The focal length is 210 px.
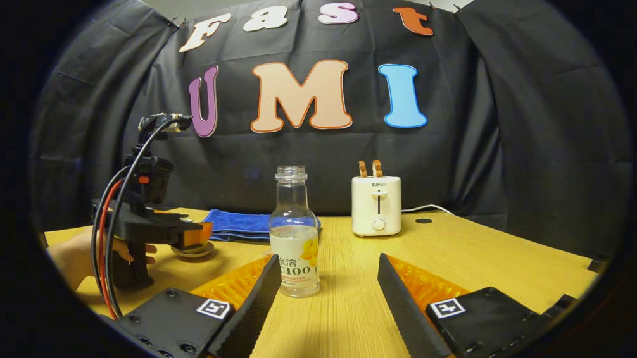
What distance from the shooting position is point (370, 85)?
641 mm

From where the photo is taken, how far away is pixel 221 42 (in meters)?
0.69

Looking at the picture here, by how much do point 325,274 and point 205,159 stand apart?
2.267ft

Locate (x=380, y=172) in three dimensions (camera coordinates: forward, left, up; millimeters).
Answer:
(539, -171, 18)

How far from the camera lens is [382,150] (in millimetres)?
657

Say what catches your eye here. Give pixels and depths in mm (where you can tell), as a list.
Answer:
- bottle (294,234): 223 mm
- toaster (375,205): 457 mm
- teacup (192,249)

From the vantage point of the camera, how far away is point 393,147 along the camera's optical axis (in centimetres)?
65.0

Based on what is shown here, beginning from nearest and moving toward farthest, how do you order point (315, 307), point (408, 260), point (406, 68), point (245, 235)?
1. point (315, 307)
2. point (408, 260)
3. point (245, 235)
4. point (406, 68)

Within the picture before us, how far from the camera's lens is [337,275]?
0.29 meters

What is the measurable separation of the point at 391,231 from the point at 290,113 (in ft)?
1.75

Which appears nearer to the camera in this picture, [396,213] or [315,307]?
[315,307]

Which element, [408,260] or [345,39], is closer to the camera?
[408,260]

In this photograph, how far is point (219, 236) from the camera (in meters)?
0.45

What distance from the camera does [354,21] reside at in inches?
24.97

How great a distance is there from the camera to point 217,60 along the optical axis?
0.69m

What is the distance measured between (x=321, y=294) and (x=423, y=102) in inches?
28.85

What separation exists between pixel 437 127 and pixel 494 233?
46.2cm

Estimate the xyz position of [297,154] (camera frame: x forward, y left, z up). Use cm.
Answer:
(68.7, 7.4, 9.7)
